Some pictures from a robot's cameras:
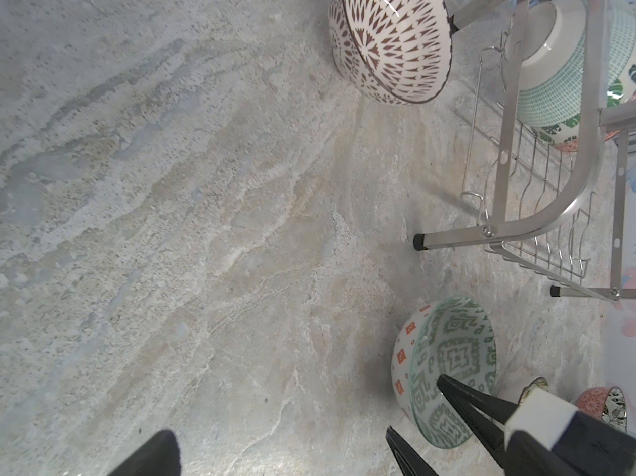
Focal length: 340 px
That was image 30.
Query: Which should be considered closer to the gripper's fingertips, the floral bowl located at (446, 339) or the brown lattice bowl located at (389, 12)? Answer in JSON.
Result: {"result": "floral bowl"}
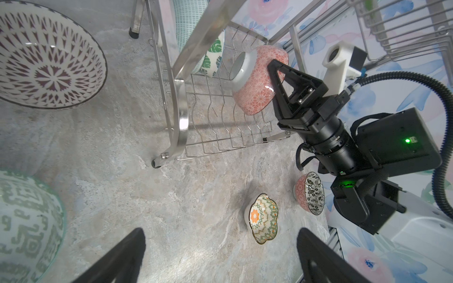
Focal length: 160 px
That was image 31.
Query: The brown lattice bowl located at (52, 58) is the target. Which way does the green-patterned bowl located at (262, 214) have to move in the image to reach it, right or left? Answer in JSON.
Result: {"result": "left"}
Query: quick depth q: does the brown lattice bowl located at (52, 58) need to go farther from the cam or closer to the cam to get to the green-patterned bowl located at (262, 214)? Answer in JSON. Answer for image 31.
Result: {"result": "farther"}
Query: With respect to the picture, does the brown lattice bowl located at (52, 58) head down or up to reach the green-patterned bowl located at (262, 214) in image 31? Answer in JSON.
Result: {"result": "down"}
